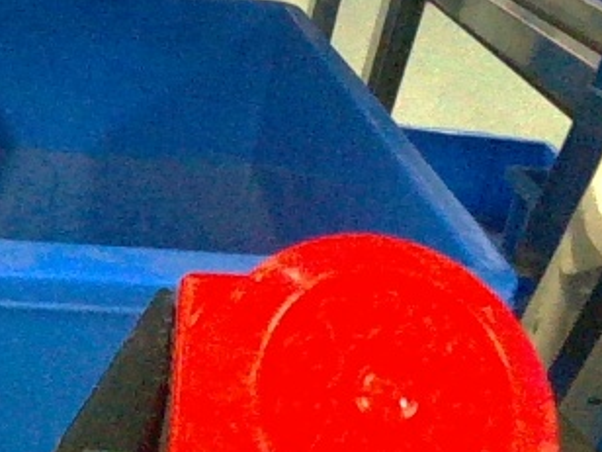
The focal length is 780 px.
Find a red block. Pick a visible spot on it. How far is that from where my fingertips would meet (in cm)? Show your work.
Where the fingertips would meet: at (299, 315), depth ~ 10.1 cm
Red block: at (362, 425), depth ~ 6.2 cm
Forward = object depth - fingertip depth = 6.2 - 10.1 = -3.9 cm
Right of the fingertips ~ 0.2 cm
Down from the fingertips ~ 0.0 cm
Straight-line distance = sqrt(forward**2 + right**2 + down**2) = sqrt((-3.9)**2 + 0.2**2 + 0.0**2) = 3.9 cm
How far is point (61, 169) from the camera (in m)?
0.734
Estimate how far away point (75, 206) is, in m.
0.679
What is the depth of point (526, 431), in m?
0.062
